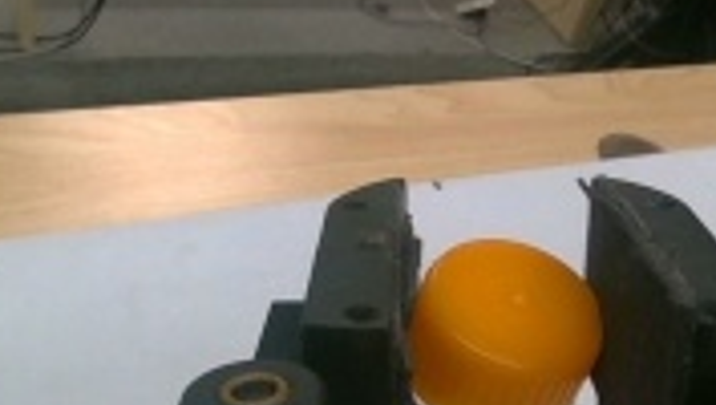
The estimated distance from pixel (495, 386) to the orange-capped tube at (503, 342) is 0.2 inches.
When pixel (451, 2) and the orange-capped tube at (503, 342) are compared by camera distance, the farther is pixel (451, 2).
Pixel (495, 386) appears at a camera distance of 3.5 inches.
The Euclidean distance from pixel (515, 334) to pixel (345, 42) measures 69.6 inches.
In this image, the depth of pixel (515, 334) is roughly 3.6 inches.
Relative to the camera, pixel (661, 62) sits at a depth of 63.4 inches.
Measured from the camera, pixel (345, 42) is 72.0 inches away.
